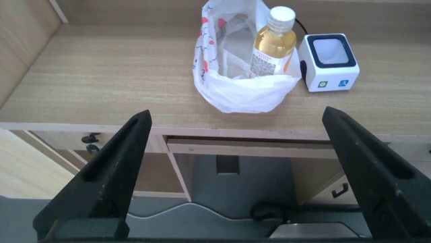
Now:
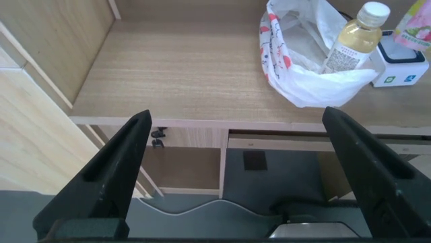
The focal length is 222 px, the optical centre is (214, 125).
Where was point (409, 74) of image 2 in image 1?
[341, 79]
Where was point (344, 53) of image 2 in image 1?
[261, 58]
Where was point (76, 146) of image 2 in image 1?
[19, 150]
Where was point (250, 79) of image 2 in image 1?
[184, 84]
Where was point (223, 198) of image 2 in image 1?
[192, 201]
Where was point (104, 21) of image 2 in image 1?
[46, 26]
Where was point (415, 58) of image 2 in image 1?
[347, 62]
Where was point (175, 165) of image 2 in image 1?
[143, 168]
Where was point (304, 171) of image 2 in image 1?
[276, 174]
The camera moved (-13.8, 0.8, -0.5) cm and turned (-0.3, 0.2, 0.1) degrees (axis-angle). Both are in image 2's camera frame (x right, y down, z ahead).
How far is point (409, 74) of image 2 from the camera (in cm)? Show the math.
In image 1: (341, 79)
Lens distortion: small
Without the rotation = (341, 79) rotated by (0.3, -0.2, -0.1) degrees = (340, 78)
Parallax in x = 340 − 409 = -69 px
Pixels from centre = 340 − 214 = 126 px
Depth = (focal length × move right − pixels from centre × move ahead) / parallax = (222 × (-13.8) − 126 × (-0.5)) / (-69) = (-3063.6 − (-63)) / (-69) = -3000.6 / (-69) = 43.5 cm
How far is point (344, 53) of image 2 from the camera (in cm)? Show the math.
In image 1: (261, 58)
Lens distortion: small
Without the rotation = (261, 58) rotated by (0.3, -0.2, -0.1) degrees = (260, 57)
Parallax in x = 260 − 344 = -84 px
Pixels from centre = 260 − 214 = 46 px
Depth = (focal length × move right − pixels from centre × move ahead) / parallax = (222 × (-13.8) − 46 × (-0.5)) / (-84) = (-3063.6 − (-23)) / (-84) = -3040.6 / (-84) = 36.2 cm
